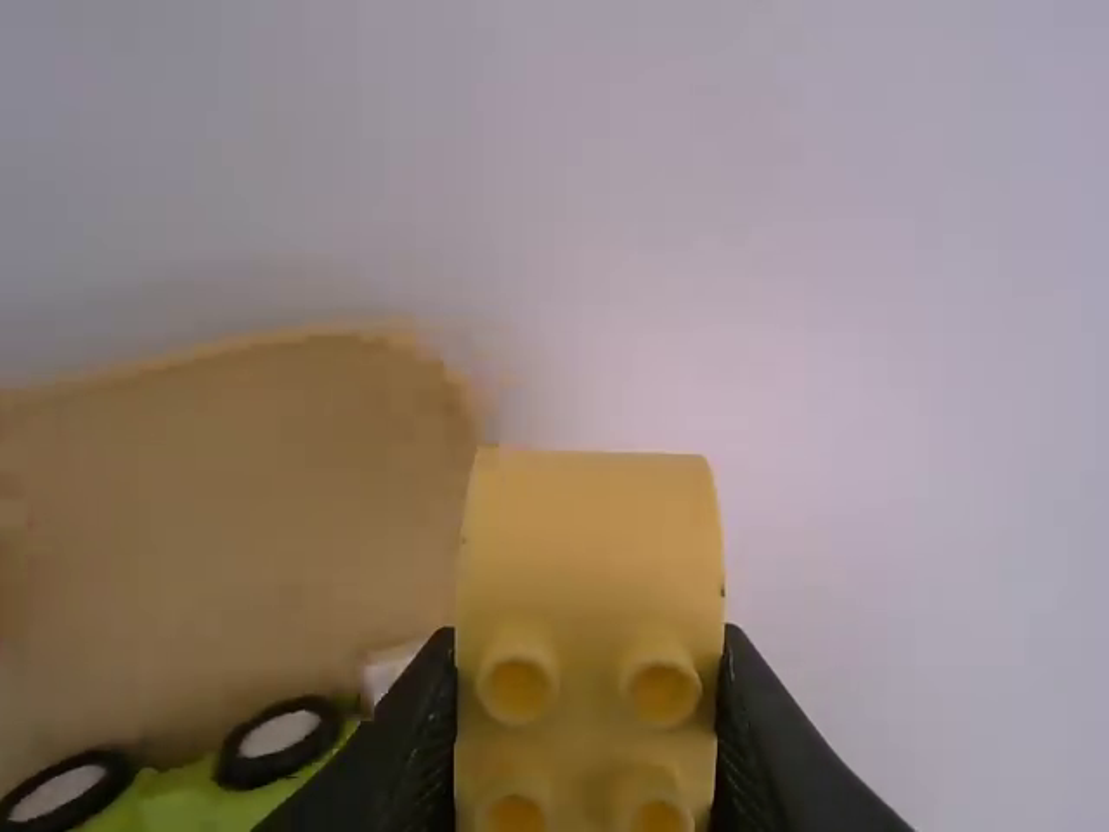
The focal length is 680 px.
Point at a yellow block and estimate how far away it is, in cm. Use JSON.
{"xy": [591, 564], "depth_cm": 8.7}
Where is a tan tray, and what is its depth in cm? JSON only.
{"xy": [233, 515], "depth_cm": 16.1}
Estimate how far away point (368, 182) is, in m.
0.157
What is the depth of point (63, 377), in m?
0.152
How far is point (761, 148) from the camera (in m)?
0.168
